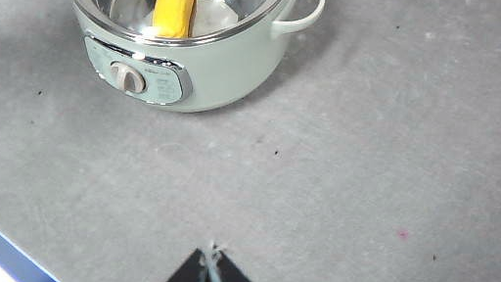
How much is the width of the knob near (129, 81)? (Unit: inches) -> ~1.2 inches
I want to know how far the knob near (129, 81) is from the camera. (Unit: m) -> ~0.454 metres
